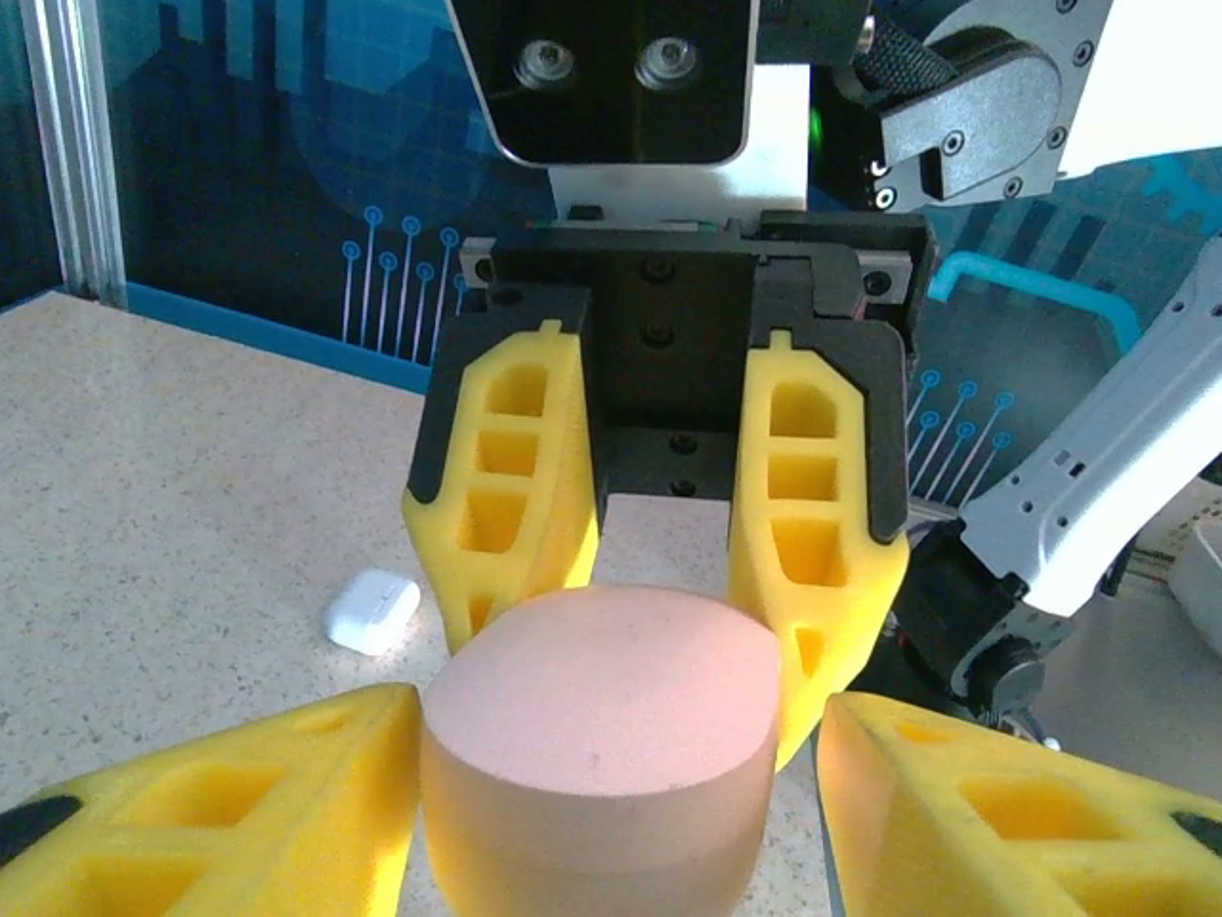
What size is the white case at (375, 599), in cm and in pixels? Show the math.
Actual span ≈ 5.4 cm
Edges: (356, 652), (386, 570)
Apparent span = sqrt((386 - 356)^2 + (652 - 570)^2) = 87 px
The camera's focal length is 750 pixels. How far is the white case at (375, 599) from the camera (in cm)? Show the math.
Depth = focal length * actual span / apparent span = 750 * 5.4 / 87 = 46.6 cm
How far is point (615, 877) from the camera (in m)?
0.067
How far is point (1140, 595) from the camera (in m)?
0.709
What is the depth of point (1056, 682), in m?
0.571
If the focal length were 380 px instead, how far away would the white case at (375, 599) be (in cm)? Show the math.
Depth = focal length * actual span / apparent span = 380 * 5.4 / 87 = 23.6 cm
